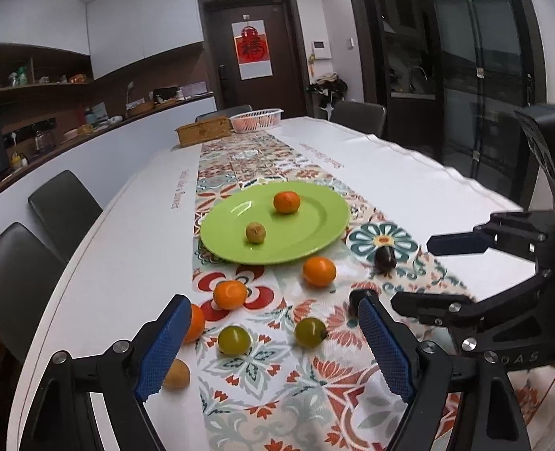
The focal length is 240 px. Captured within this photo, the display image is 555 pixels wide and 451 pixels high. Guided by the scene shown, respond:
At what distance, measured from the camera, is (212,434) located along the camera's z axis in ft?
0.424

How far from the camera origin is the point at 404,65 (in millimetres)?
2150

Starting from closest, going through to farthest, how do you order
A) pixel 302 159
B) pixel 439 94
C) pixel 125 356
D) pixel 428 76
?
pixel 125 356, pixel 302 159, pixel 439 94, pixel 428 76

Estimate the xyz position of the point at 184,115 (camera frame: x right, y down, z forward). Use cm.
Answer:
(-77.5, -93.3, 178.4)

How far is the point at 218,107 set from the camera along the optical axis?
1952mm

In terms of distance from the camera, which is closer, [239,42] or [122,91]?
[122,91]

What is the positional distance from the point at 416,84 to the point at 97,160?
11.017 ft

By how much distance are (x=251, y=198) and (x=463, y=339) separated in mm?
381

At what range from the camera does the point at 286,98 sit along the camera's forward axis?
7.766 ft

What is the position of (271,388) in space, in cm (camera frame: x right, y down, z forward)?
(-0.5, 13.0, 16.4)

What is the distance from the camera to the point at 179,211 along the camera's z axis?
45.9 cm

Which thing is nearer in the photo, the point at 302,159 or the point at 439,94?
the point at 302,159

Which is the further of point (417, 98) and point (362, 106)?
point (417, 98)

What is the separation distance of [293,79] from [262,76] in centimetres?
33.7

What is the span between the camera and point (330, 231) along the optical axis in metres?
0.303

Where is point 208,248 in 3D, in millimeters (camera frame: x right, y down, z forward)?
(-88, 29, 301)

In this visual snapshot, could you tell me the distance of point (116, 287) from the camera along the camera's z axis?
289 mm

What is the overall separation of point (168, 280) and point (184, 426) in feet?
0.631

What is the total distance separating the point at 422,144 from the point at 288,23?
1.917m

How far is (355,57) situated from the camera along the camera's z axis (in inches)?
66.70

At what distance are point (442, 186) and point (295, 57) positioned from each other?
7.962 ft

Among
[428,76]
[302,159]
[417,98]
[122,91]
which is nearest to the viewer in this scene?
[302,159]

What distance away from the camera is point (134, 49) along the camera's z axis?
1.342 metres
